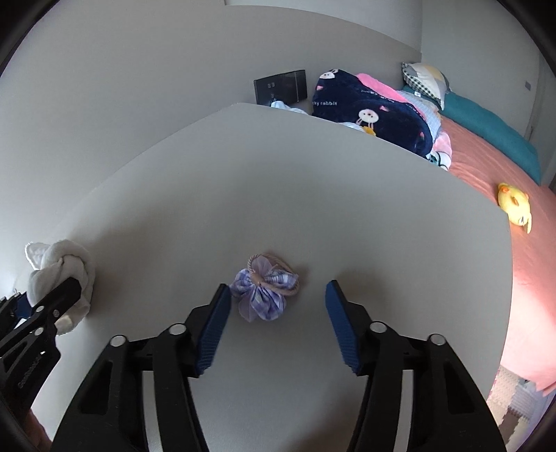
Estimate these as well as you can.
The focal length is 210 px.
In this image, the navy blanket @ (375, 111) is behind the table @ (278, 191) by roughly 17.5 cm.
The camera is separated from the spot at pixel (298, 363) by 10.0 cm.
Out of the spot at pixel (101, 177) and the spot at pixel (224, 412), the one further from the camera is the spot at pixel (101, 177).
